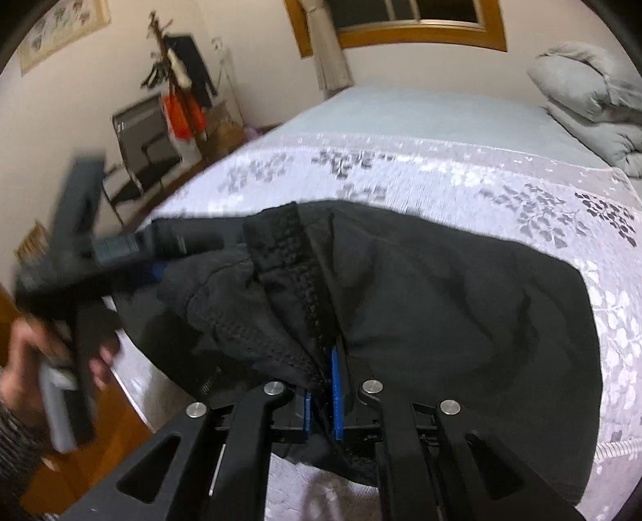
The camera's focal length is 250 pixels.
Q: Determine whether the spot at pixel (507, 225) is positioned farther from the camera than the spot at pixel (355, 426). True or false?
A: True
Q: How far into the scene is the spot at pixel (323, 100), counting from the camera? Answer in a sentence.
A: The spot at pixel (323, 100) has a depth from the camera of 1.968m.
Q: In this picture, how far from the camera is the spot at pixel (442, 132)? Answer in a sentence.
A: The distance between the lens and the spot at pixel (442, 132) is 0.595m.
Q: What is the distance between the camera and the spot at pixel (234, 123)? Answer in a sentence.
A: The estimated depth of the spot at pixel (234, 123) from the camera is 2.261m.
